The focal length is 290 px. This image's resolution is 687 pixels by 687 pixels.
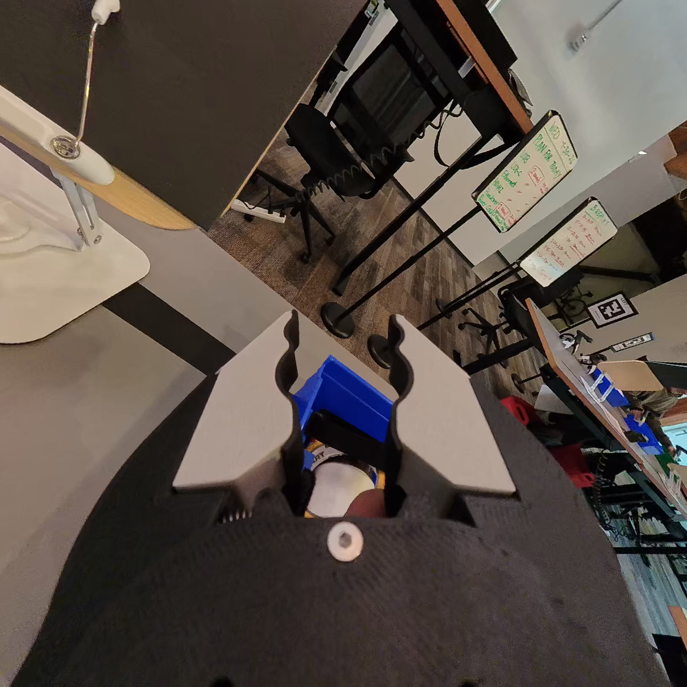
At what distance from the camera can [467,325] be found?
3.220 m

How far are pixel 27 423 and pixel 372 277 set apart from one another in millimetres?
2216

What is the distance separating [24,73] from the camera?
0.157m

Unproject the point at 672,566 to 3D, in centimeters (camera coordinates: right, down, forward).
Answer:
(450.0, 305.6, 394.2)

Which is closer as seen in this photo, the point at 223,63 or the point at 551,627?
the point at 551,627

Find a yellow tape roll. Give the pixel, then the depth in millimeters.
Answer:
(334, 479), 298 millimeters

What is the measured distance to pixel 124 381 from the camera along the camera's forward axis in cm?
27.6

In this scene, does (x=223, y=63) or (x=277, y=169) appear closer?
(x=223, y=63)

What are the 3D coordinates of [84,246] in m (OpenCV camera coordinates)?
(-0.273, -0.102, 0.304)

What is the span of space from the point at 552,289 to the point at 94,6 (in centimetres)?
343.6

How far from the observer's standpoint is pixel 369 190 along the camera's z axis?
1.614 metres

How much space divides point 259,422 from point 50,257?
35.1 cm

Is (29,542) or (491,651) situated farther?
(29,542)

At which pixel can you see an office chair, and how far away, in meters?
(327,160), 1.400 meters

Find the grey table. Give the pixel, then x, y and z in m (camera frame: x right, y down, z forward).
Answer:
(74, 409), at (-0.228, 0.056, 0.244)

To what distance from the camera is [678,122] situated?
2998 millimetres

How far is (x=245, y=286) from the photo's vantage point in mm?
432

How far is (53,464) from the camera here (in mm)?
222

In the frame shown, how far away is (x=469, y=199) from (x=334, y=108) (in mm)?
2901

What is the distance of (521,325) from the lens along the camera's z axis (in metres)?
2.516
